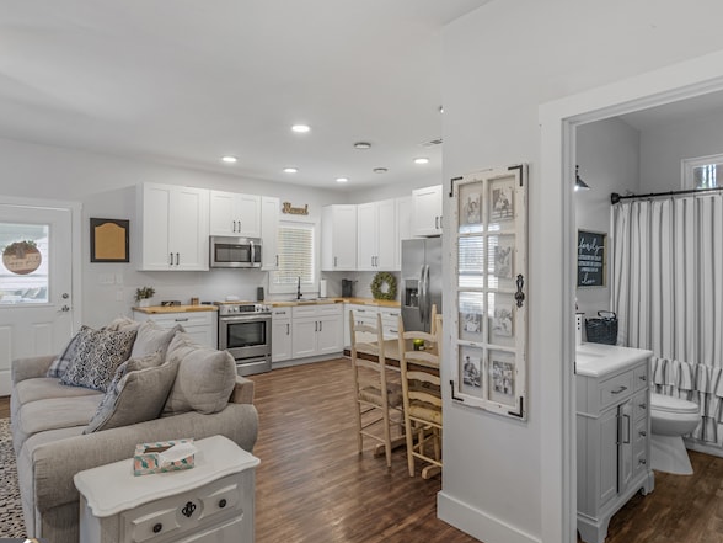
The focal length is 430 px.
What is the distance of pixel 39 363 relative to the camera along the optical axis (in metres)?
3.36

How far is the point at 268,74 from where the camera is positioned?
304cm

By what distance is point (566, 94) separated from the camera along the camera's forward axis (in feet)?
6.35

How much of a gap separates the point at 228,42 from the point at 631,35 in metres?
2.11

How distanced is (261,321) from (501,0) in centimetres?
470

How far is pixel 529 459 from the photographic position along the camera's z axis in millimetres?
2076

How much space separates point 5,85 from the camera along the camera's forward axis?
126 inches

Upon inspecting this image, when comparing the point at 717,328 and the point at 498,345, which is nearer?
the point at 498,345

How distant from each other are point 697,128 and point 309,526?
14.6ft

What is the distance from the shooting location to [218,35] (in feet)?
8.28

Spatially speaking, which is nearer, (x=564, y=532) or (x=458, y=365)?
(x=564, y=532)

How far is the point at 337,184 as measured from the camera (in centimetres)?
699

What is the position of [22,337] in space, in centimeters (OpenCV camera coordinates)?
(-369, 72, 464)

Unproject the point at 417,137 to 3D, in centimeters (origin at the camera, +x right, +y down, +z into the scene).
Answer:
(58, -139, 454)

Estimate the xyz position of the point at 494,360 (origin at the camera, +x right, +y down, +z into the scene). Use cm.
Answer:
(67, 45, 220)

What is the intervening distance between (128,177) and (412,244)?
3707 mm

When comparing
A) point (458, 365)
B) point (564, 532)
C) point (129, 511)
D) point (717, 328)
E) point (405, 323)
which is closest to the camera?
point (129, 511)

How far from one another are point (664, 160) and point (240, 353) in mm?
5114

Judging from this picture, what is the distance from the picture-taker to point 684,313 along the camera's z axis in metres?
3.56

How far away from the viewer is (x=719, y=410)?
134 inches

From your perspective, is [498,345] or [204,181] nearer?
[498,345]

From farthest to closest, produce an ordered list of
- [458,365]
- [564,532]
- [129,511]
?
[458,365] > [564,532] > [129,511]

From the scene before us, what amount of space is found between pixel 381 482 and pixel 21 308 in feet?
14.2
